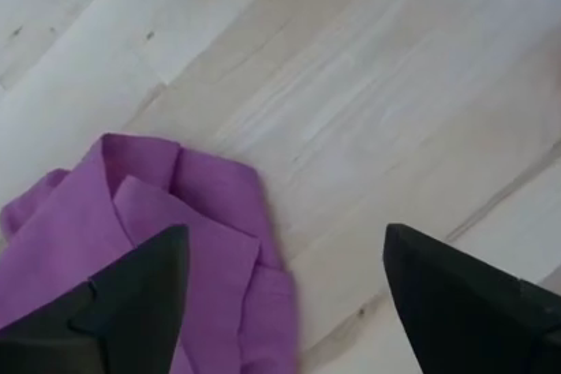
Prompt: How far left or right of the fingertips is the purple cloth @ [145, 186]?
Response: Left by 2.6 inches.

Prompt: How far forward is the purple cloth, measured from the fingertips along where the gripper points?
Response: 4.6 inches.

